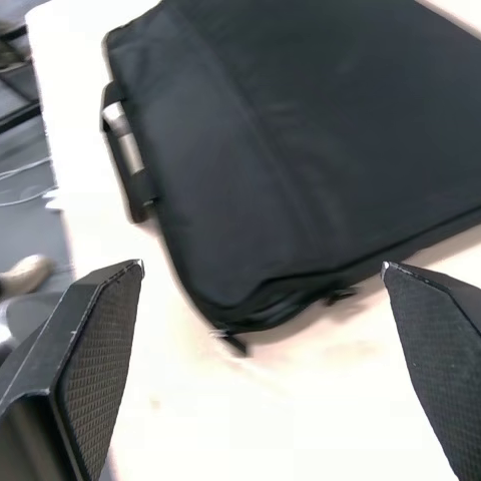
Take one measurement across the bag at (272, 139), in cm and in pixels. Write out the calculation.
Actual span: about 27.8 cm
Opposite edges: (130, 212), (473, 37)
Apparent span = sqrt((473 - 130)^2 + (212 - 37)^2) = 385 px
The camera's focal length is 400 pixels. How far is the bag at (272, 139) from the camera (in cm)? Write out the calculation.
Distance from the camera = focal length * actual span / apparent span = 400 * 27.8 / 385 = 28.9 cm
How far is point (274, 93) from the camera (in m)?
0.281
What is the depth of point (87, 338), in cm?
6.9
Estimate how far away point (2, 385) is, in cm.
6.0
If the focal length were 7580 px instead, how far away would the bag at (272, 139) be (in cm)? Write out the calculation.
Distance from the camera = focal length * actual span / apparent span = 7580 * 27.8 / 385 = 547.3 cm
